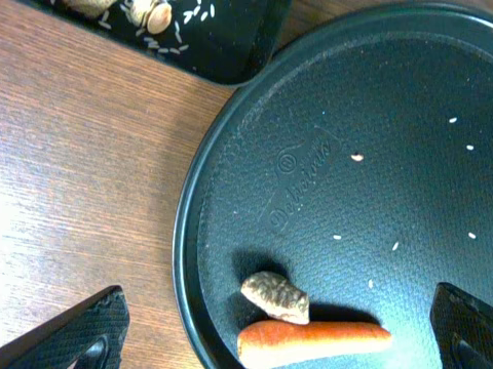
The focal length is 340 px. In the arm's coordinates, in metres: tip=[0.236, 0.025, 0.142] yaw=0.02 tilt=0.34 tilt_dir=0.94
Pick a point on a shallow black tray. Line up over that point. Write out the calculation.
Shallow black tray: at (230, 51)
Spot straight below the gripper: (237, 194)
Offset right in the image ≈ -0.003 m
Offset up in the image ≈ 0.097 m
Image right, in the arm's axes = (cos(yaw), sin(yaw)) = (cos(0.02), sin(0.02)) = (1.000, 0.020)
Image up, in the arm's axes = (-sin(yaw), cos(yaw)) = (-0.020, 1.000)
Move = offset right × image right + offset up × image up = -0.003 × (1.000, 0.020) + 0.097 × (-0.020, 1.000) = (-0.005, 0.097) m
Target = tip + move = (0.236, 0.025) + (-0.005, 0.097) = (0.231, 0.122) m
Distance to move = √((-0.005)² + 0.097²) = 0.097 m
Already lined up (within 0.02 m)? 0.097 ≥ 0.02, so no
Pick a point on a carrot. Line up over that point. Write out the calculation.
Carrot: at (312, 336)
Spot straight below the gripper: (237, 194)
Offset right in the image ≈ 0.056 m
Offset up in the image ≈ -0.113 m
Image right, in the arm's axes = (cos(yaw), sin(yaw)) = (cos(0.02), sin(0.02)) = (1.000, 0.020)
Image up, in the arm's axes = (-sin(yaw), cos(yaw)) = (-0.020, 1.000)
Move = offset right × image right + offset up × image up = 0.056 × (1.000, 0.020) + (-0.113) × (-0.020, 1.000) = (0.058, -0.112) m
Target = tip + move = (0.236, 0.025) + (0.058, -0.112) = (0.294, -0.087) m
Distance to move = √(0.058² + (-0.112)²) = 0.126 m
Already lined up (within 0.02 m)? 0.126 ≥ 0.02, so no
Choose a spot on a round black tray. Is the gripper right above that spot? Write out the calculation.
Round black tray: at (394, 205)
Spot straight below the gripper: (237, 194)
Offset right in the image ≈ 0.128 m
Offset up in the image ≈ -0.015 m
Image right, in the arm's axes = (cos(yaw), sin(yaw)) = (cos(0.02), sin(0.02)) = (1.000, 0.020)
Image up, in the arm's axes = (-sin(yaw), cos(yaw)) = (-0.020, 1.000)
Move = offset right × image right + offset up × image up = 0.128 × (1.000, 0.020) + (-0.015) × (-0.020, 1.000) = (0.128, -0.012) m
Target = tip + move = (0.236, 0.025) + (0.128, -0.012) = (0.364, 0.013) m
Distance to move = √(0.128² + (-0.012)²) = 0.129 m
Lined up (within 0.02 m)? 0.129 ≥ 0.02, so no
